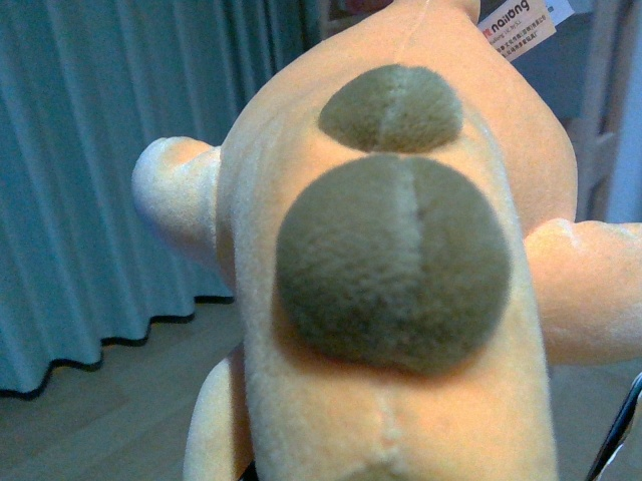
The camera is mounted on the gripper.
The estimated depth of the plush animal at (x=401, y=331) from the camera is 4.9 cm.
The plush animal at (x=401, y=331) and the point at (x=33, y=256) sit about 116.9 cm from each other.
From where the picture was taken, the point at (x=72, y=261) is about 103.0 cm away.
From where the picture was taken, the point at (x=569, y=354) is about 10.5 cm away.
